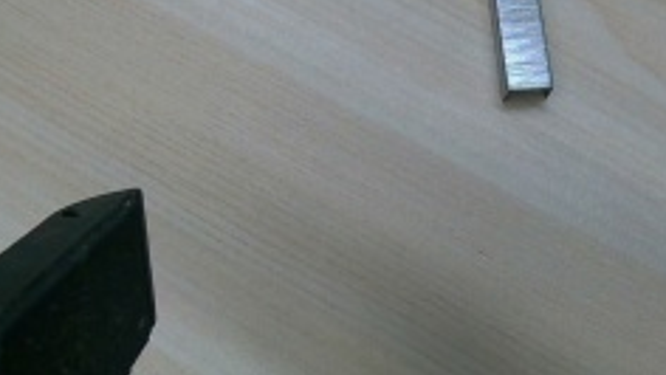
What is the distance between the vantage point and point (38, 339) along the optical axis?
0.065 m

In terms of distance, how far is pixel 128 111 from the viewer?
0.178 metres

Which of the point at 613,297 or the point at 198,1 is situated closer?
the point at 613,297

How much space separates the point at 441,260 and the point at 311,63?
67 millimetres

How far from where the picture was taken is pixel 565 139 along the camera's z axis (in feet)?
0.535

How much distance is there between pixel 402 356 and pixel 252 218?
0.174 feet

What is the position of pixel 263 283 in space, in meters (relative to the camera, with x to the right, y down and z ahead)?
(-0.018, 0.025, 0.162)

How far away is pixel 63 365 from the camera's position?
70 millimetres

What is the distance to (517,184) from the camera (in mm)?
161

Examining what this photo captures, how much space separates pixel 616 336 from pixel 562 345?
14 mm

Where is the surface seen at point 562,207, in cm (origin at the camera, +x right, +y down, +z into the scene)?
(6.1, 0.5, 15.8)

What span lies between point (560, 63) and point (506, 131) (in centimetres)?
2.6

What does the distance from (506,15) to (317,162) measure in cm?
6.6

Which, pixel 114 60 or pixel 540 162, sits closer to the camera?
pixel 540 162

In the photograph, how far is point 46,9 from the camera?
0.621ft

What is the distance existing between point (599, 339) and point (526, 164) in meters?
0.048

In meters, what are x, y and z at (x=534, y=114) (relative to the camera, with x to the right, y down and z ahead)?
(0.056, -0.020, 0.166)

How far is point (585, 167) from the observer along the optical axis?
0.527 ft

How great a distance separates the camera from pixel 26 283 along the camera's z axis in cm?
6.6

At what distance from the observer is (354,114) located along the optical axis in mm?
171

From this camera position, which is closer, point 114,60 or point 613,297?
point 613,297
